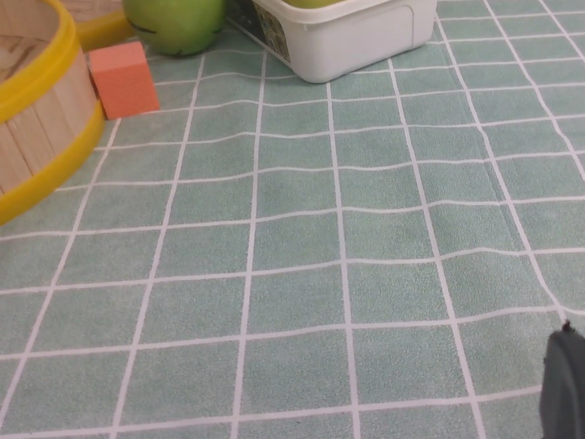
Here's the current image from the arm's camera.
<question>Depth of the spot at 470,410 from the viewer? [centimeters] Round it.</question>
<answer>roughly 23cm</answer>
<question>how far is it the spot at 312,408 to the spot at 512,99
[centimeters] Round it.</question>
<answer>roughly 27cm</answer>
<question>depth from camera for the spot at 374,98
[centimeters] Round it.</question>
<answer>roughly 41cm</answer>
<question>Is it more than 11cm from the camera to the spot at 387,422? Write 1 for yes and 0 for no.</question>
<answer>1</answer>
